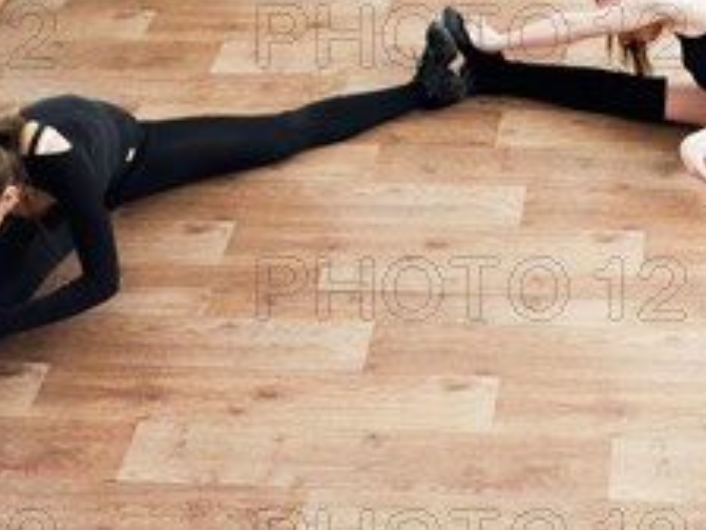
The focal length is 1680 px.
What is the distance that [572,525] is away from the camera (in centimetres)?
267

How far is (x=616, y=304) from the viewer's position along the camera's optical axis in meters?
3.06

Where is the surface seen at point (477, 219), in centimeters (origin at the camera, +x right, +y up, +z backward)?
(24, 9, -329)

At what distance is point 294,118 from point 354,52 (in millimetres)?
355

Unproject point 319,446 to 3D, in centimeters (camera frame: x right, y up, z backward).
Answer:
(-6, -31, -287)

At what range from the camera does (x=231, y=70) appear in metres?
3.75

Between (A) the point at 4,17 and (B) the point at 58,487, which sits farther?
(A) the point at 4,17

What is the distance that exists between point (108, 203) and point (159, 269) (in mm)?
176

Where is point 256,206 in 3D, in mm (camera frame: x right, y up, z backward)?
(-187, 114, -3399)

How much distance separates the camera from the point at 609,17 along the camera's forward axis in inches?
127

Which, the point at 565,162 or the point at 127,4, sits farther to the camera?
the point at 127,4

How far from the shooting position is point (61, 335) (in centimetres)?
316

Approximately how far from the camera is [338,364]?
9.92ft

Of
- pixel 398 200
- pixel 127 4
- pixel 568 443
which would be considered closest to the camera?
pixel 568 443

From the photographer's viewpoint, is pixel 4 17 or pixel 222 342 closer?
pixel 222 342

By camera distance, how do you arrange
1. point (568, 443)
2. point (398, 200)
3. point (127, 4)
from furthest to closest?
point (127, 4) > point (398, 200) > point (568, 443)

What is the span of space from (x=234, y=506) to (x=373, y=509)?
230 mm

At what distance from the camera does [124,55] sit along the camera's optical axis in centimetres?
384

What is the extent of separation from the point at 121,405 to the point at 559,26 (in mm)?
1166

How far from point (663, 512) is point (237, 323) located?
0.90 meters

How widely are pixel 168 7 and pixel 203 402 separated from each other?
4.22ft

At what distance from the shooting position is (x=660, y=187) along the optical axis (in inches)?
130

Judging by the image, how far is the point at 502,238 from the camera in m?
3.24
